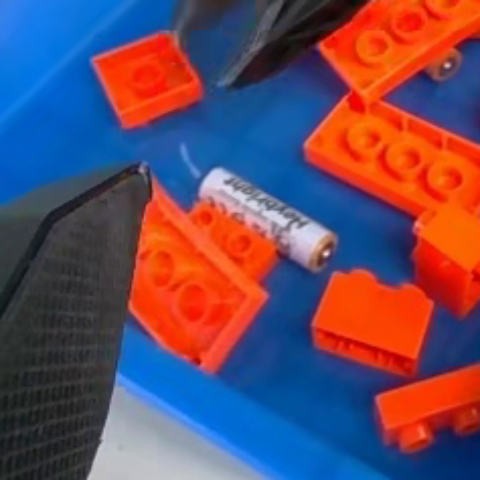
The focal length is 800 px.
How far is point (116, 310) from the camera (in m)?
0.089
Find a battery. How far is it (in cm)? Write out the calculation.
Position in the image: (304, 240)
Opposite edges: (202, 178), (328, 256)
Span in the image = √((328 - 202)² + (256 - 178)²) = 148 px
Physical span ≈ 4.6 cm
Distance from the camera = focal length × physical span / span in the image = 800 × 4.6 / 148 = 24.9 cm
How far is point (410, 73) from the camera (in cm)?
27.6
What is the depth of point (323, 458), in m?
0.154
